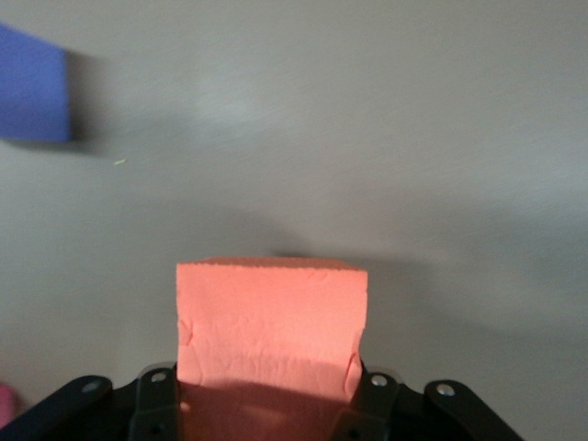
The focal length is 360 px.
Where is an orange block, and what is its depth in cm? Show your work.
Position in the image: (270, 326)
Opposite edges: (178, 349), (357, 349)
Size in pixels = 357 − 178 = 179 px
Real size ≈ 5.7 cm
Distance from the camera = focal length × real size ÷ size in pixels = 360 × 5.7 ÷ 179 = 11.5 cm
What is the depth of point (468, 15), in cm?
17.4
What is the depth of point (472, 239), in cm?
19.0
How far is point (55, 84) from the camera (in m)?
0.217
